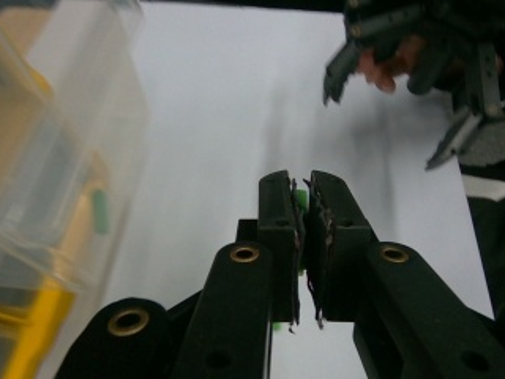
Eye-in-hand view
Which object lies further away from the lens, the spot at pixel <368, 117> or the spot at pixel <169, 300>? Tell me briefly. It's the spot at pixel <368, 117>.
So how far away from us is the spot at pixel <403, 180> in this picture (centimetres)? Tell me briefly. Approximately 33cm.
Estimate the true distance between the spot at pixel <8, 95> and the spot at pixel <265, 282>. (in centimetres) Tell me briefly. Approximately 21cm.
